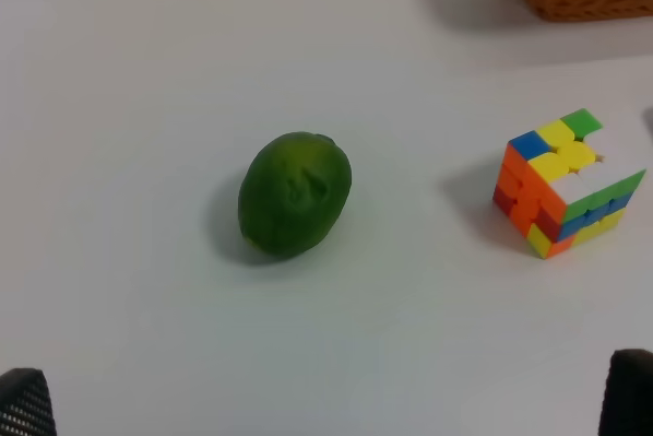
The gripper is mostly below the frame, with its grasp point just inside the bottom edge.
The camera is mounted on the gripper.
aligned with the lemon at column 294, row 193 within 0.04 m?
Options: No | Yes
Yes

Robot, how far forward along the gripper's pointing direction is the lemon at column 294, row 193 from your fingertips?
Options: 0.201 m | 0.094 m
0.201 m

